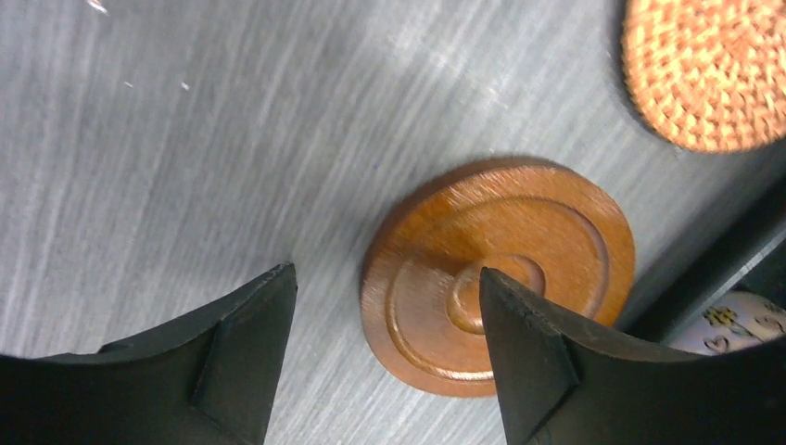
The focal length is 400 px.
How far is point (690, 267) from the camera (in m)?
0.172
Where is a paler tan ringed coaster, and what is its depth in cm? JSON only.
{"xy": [703, 45], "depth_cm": 12.4}
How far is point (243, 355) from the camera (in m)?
0.098
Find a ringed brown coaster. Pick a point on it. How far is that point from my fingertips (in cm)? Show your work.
Where the fingertips would meet: pixel (386, 273), depth ≈ 14.9 cm
Ringed brown coaster: pixel (512, 215), depth ≈ 14.3 cm
Ahead = object depth - fingertip depth = 14.3 - 14.9 = -0.6 cm
Right of the fingertips ≈ 4.5 cm
Down from the fingertips ≈ -2.1 cm
Total distance = √(ahead² + right² + down²) = √((-0.6)² + 4.5² + (-2.1)²) = 5.0 cm
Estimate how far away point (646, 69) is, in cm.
12.5
